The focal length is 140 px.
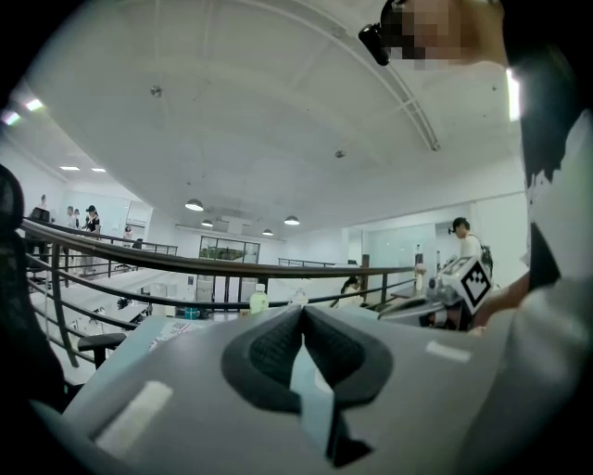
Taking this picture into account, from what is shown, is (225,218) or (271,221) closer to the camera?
(225,218)

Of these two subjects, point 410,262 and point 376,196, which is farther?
point 410,262

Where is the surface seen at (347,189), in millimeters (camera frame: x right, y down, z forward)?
(1559, -1553, 4377)

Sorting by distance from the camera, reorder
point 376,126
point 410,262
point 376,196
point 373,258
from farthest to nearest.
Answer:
1. point 373,258
2. point 410,262
3. point 376,196
4. point 376,126

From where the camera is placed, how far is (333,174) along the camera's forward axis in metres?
4.080

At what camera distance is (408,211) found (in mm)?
2804

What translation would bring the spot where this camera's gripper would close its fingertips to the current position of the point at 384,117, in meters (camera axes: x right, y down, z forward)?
(1.602, -2.364, 1.866)

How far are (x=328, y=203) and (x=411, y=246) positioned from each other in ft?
10.896

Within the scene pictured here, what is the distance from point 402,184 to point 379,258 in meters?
2.996

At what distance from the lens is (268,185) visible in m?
4.770

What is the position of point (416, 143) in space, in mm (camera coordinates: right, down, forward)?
(2697, -2178, 2339)

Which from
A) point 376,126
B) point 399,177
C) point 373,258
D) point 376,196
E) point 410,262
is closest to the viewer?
point 376,126

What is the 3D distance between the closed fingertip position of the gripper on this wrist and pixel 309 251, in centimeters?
582.2

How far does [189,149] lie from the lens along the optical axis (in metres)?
2.764

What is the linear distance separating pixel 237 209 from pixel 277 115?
516.2cm

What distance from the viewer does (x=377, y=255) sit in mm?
5025

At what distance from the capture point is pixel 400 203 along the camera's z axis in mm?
2959

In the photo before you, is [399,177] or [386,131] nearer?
[386,131]

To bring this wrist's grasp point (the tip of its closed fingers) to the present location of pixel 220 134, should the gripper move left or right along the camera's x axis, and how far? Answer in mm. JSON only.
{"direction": "left", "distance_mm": 1839}

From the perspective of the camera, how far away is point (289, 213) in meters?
6.647

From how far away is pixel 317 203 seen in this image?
5.653 meters

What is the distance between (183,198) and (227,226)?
2.377 meters

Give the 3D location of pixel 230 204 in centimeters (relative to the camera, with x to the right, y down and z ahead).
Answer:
(-325.2, -148.1, 598.0)

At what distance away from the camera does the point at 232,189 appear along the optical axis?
16.145 ft

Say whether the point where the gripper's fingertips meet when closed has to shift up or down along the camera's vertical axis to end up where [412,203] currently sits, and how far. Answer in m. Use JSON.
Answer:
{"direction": "up", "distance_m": 0.823}

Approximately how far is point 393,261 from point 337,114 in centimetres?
478.1

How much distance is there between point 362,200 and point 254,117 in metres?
3.503
